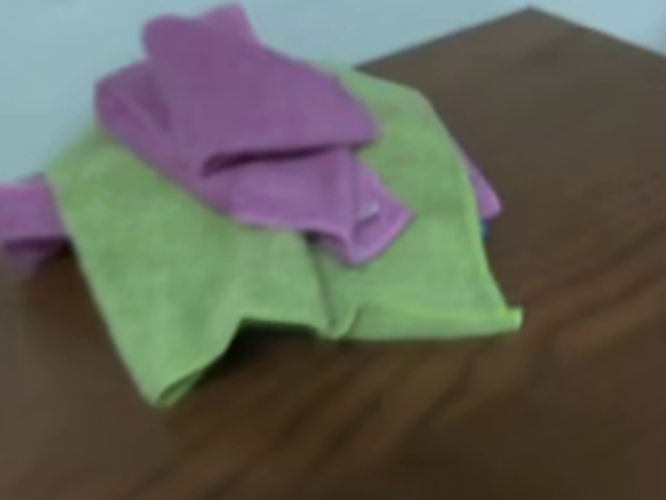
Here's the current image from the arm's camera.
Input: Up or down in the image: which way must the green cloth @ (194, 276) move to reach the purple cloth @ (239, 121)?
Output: up
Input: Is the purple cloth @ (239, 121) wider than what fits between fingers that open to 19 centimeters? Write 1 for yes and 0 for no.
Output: 0
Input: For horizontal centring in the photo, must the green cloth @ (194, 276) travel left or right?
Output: right
